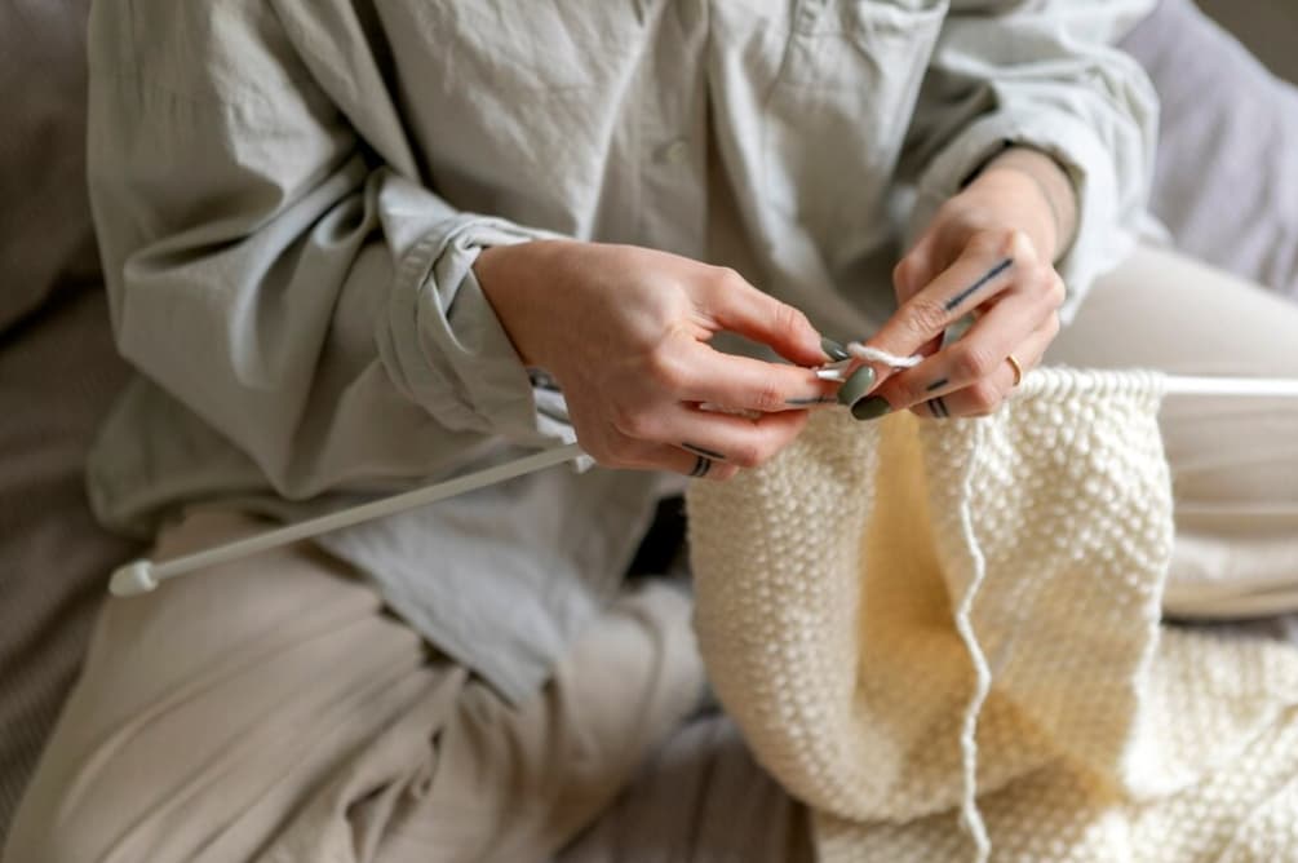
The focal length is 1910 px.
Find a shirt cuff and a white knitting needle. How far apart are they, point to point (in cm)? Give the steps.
Shirt cuff: pixel (1082, 172), depth ≈ 82.4 cm
White knitting needle: pixel (329, 522), depth ≈ 75.7 cm
Offset across the image ≈ 34.6 cm
Depth offset = 82.4 − 75.7 = 6.7 cm
Distance = √(offset across the image² + depth offset²) = √(34.6² + 6.7²) = 35.2 cm
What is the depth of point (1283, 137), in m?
1.078
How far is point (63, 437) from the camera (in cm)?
95.9
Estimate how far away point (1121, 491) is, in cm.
75.7
